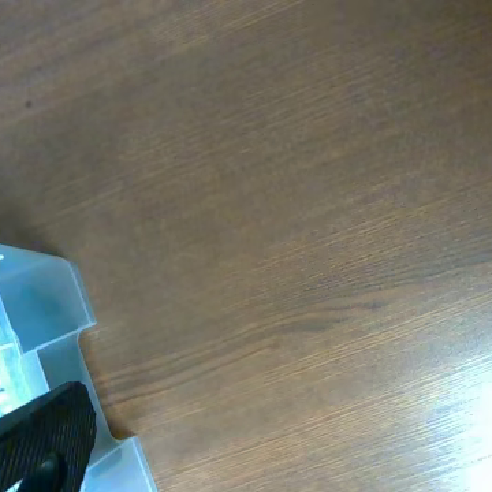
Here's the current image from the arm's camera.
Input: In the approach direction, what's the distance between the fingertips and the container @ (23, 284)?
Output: Estimated 185 millimeters.
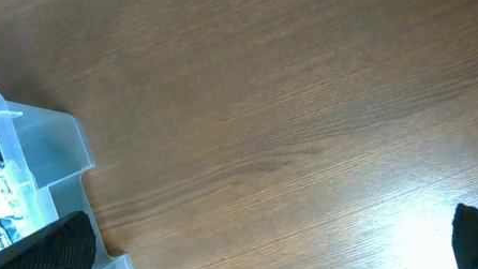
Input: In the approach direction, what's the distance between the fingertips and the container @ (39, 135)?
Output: Estimated 186 millimeters.
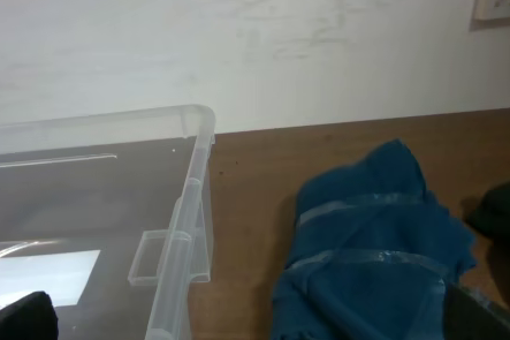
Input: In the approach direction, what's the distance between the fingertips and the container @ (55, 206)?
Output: Estimated 268 millimeters.
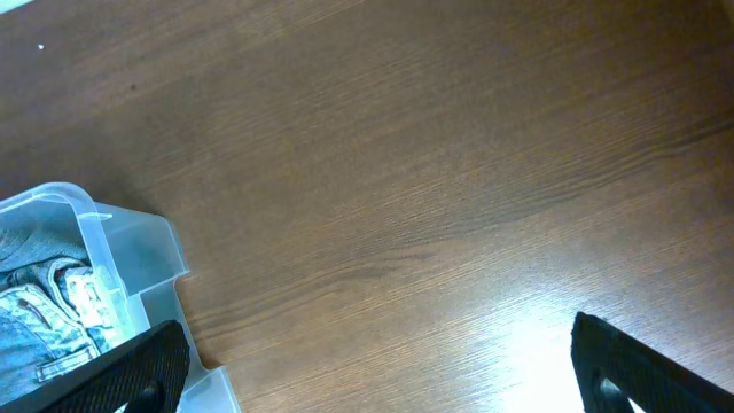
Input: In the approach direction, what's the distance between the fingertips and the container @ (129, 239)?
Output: Estimated 185 millimeters.
